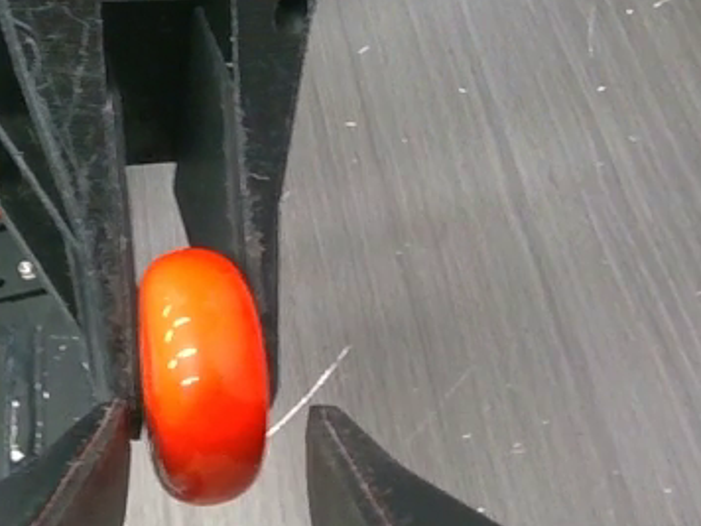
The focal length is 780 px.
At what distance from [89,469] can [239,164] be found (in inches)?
2.86

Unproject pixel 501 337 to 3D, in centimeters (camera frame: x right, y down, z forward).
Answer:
(7.2, 3.7, 39.1)

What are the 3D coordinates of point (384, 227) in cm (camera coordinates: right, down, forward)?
(1.7, -1.9, 43.1)

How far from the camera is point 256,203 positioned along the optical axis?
15.5 centimetres

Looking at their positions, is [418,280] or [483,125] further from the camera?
[483,125]

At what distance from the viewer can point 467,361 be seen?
0.388 meters

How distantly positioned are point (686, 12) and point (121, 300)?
420 mm

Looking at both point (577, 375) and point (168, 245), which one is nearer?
point (577, 375)

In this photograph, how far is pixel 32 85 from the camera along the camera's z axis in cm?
13.4

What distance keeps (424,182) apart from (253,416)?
0.319m

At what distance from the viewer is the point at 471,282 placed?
0.408 meters

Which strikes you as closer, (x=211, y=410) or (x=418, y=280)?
(x=211, y=410)

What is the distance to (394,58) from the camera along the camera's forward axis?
486mm

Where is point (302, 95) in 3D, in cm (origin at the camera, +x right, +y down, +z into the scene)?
(-3.1, -10.2, 48.3)

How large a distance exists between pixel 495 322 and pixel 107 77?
0.939ft

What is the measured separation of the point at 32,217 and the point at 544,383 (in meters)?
0.268

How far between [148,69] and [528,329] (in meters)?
0.262

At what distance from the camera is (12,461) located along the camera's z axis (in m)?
0.390

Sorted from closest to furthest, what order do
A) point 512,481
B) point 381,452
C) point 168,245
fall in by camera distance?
point 381,452 < point 512,481 < point 168,245

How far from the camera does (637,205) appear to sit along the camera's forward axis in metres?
0.416

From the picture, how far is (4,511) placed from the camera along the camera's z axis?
0.083 metres

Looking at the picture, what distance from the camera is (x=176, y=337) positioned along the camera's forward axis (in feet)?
0.435

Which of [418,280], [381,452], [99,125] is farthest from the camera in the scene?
[418,280]
